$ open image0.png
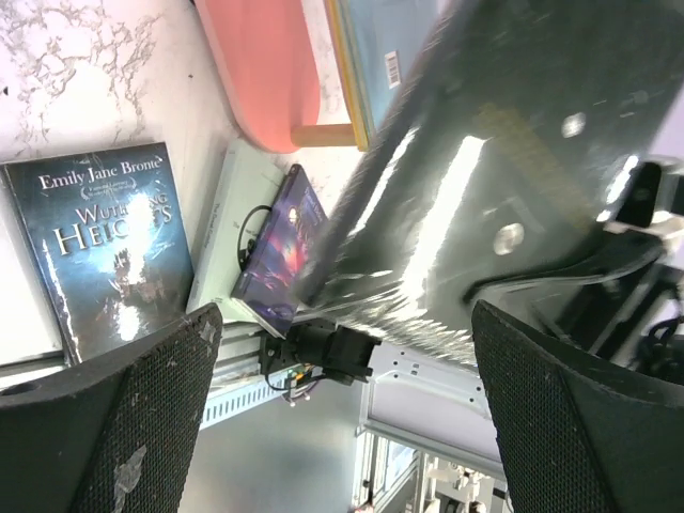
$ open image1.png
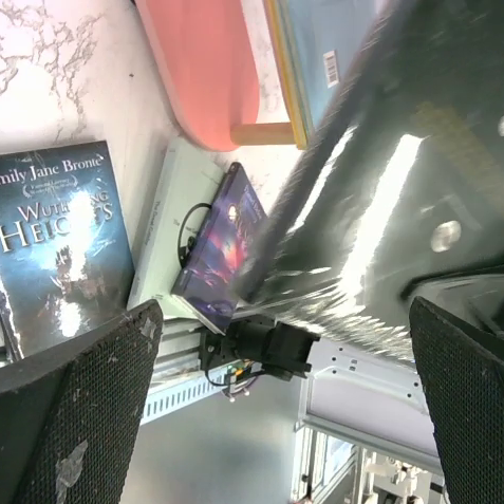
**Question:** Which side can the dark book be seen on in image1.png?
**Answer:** Left.

